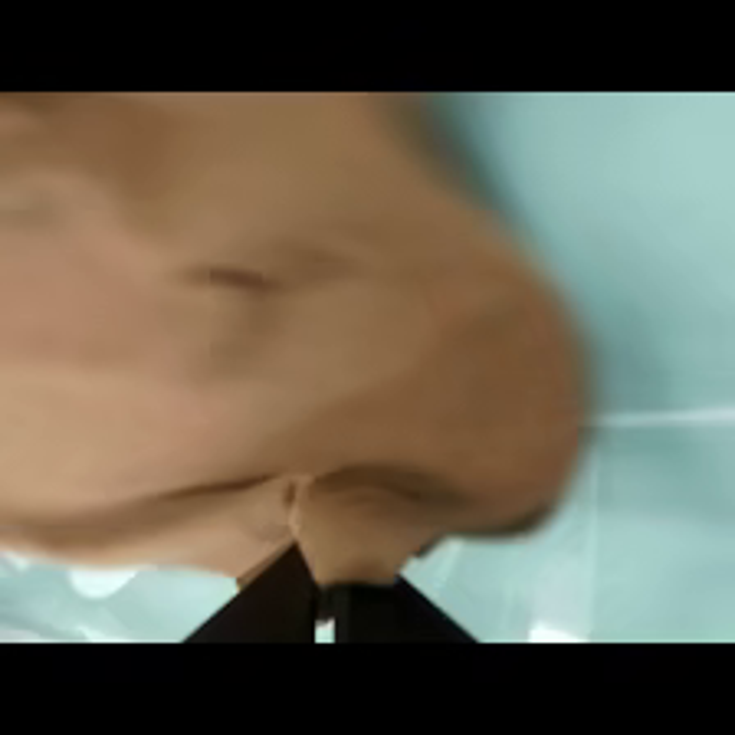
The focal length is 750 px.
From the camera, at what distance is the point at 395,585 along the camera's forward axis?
15.6cm

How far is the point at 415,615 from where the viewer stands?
0.142m

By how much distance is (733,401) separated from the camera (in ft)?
0.451

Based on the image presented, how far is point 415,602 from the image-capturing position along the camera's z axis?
0.149 meters

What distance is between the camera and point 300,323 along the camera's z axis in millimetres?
184

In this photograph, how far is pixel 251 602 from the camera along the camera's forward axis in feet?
0.484

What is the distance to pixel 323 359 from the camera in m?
0.186

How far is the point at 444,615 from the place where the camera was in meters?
0.143

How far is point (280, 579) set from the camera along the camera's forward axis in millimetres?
160
